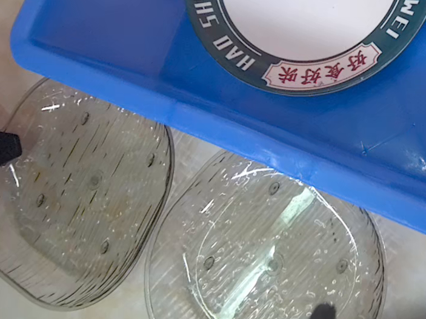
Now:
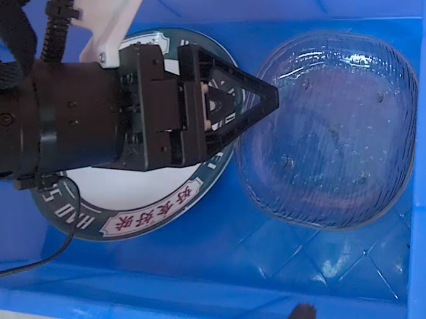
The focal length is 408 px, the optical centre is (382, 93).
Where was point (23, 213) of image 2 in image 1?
[153, 13]
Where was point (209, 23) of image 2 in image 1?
out of view
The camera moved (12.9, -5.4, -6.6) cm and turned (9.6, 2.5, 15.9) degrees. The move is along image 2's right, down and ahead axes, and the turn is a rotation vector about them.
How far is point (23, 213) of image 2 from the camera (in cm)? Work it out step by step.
Match in image 1: (153, 13)
Lens distortion: small, but non-square pixels can throw off triangulation
Estimated depth ≈ 34.3 cm
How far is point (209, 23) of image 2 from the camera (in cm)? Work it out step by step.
Match in image 1: out of view, so can't triangulate
Estimated depth ≈ 39.1 cm
